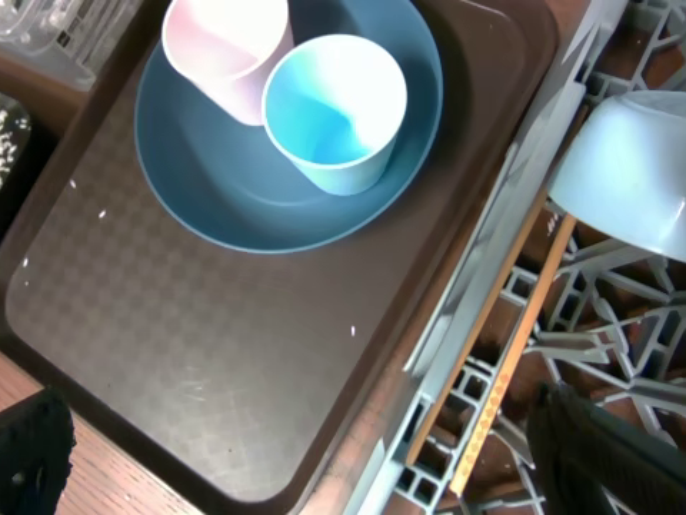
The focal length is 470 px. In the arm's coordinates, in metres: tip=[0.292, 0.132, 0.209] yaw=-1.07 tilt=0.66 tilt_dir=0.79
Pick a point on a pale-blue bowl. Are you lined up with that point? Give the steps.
Pale-blue bowl: at (663, 180)
Where the gripper would land if lowered straight down: (362, 374)
Error right in the image: about 0.128 m
Error up in the image: about 0.080 m
Image right, in the arm's axes = (cos(yaw), sin(yaw)) = (cos(-1.07), sin(-1.07)) = (0.480, -0.877)
Image up, in the arm's axes = (-sin(yaw), cos(yaw)) = (0.877, 0.480)
Move = error right * image right + error up * image up = 0.128 * (0.480, -0.877) + 0.080 * (0.877, 0.480) = (0.132, -0.074) m
New position = tip + move = (0.292, 0.132) + (0.132, -0.074) = (0.424, 0.058) m
Distance to move = sqrt(0.132^2 + (-0.074)^2) = 0.151 m
Lined up (within 0.02 m)? 0.151 >= 0.02, so no
